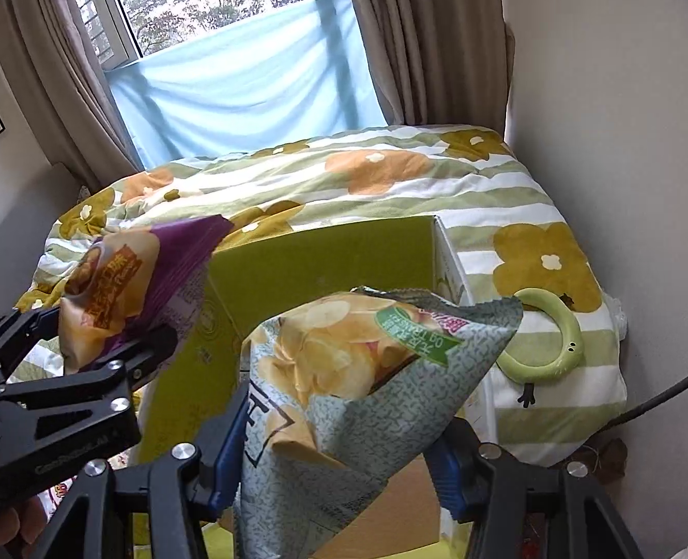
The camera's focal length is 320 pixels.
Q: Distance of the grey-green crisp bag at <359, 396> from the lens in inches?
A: 3.0 inches
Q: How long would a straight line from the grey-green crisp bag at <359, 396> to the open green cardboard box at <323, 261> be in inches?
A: 9.5 inches
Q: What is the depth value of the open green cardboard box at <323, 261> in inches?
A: 12.3 inches
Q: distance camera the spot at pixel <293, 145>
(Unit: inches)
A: 44.5 inches
